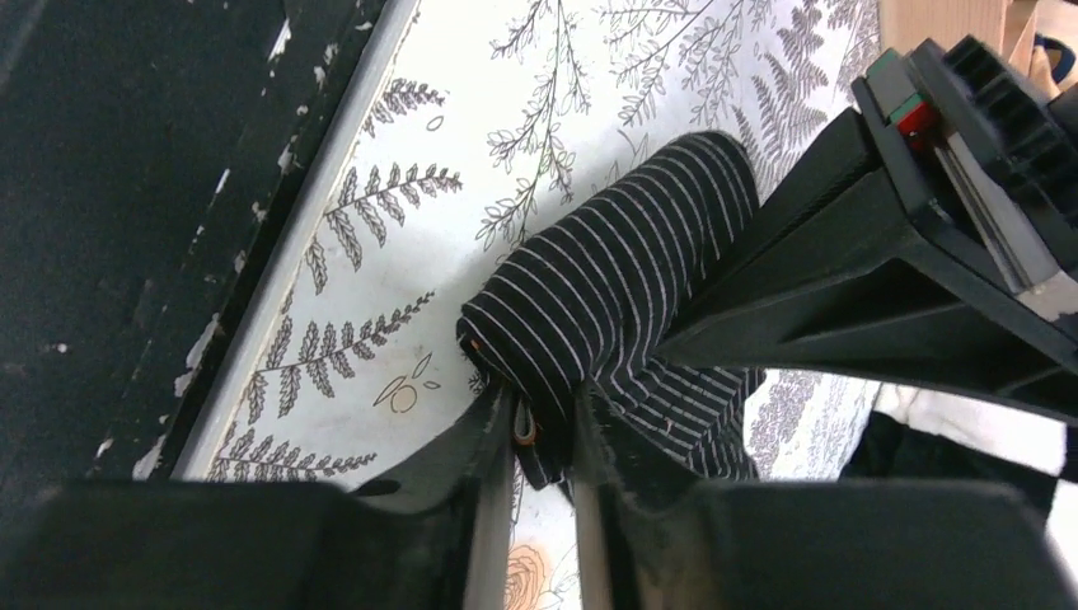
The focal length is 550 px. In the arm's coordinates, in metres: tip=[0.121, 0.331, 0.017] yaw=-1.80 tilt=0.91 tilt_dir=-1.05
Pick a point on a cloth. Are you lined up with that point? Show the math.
Cloth: at (573, 308)
Spot straight below the gripper: (541, 378)
Offset right in the picture ≈ 0.004 m
Offset up in the picture ≈ 0.022 m
Picture right, in the arm's axes = (cos(yaw), sin(yaw)) = (cos(-1.80), sin(-1.80)) = (-0.227, -0.974)
Picture up, in the arm's axes = (-sin(yaw), cos(yaw)) = (0.974, -0.227)
Move = offset right * picture right + offset up * picture up = 0.004 * (-0.227, -0.974) + 0.022 * (0.974, -0.227) = (0.021, -0.009) m
Target = tip + move = (0.121, 0.331) + (0.021, -0.009) = (0.142, 0.322) m
Distance to move = sqrt(0.021^2 + (-0.009)^2) = 0.023 m
Lined up (within 0.02 m)? 0.023 >= 0.02, so no
